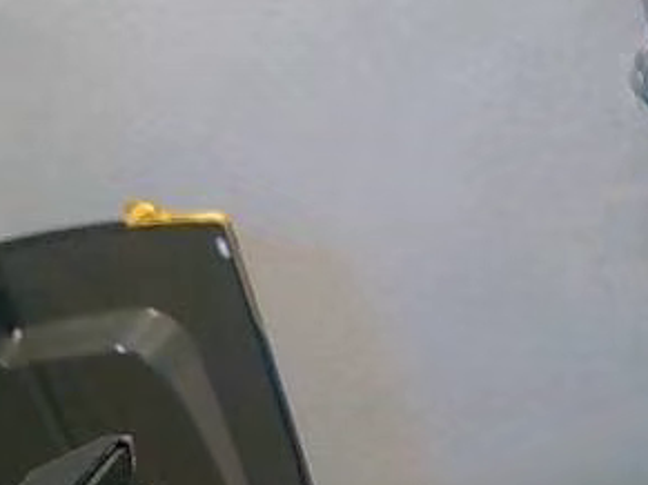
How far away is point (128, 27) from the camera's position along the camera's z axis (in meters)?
0.674

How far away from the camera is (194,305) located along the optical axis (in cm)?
43.7

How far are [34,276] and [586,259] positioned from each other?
33.5 cm

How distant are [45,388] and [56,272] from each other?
0.197 ft

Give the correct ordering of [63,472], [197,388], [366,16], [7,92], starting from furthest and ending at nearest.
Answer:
[7,92]
[366,16]
[197,388]
[63,472]

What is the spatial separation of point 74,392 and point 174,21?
315 mm

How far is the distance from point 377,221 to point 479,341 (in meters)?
0.107

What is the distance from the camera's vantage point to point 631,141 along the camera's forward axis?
1.864 feet

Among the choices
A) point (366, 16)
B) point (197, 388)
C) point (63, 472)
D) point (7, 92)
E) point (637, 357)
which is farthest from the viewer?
point (7, 92)

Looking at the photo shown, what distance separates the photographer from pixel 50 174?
68.8 centimetres

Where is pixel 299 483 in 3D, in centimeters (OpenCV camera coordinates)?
(-1.2, 11.5, 42.0)

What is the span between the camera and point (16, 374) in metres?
0.462

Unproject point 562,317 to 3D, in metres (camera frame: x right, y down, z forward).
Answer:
(0.153, 0.048, 0.579)

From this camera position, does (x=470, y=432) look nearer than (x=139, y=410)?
No

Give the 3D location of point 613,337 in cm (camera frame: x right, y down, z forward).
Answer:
(18.2, 6.0, 56.8)

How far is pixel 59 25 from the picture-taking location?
2.260ft

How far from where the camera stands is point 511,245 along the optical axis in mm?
592

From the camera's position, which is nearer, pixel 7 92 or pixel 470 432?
pixel 470 432

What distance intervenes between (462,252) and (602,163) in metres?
0.103

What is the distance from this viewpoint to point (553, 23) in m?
0.588

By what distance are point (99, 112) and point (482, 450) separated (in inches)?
14.50

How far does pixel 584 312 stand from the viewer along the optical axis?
1.887 ft

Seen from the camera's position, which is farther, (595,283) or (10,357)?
(595,283)
